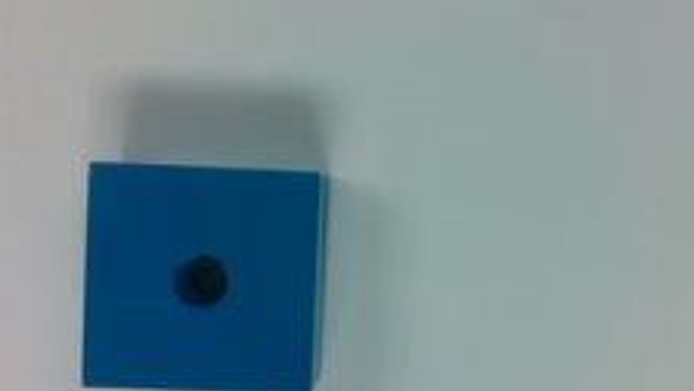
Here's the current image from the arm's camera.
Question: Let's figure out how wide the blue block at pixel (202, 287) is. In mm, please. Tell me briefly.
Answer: The real-world width of the blue block at pixel (202, 287) is close to 71 mm.

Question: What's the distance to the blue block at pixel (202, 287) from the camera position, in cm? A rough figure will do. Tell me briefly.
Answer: The depth of the blue block at pixel (202, 287) is 31 cm.

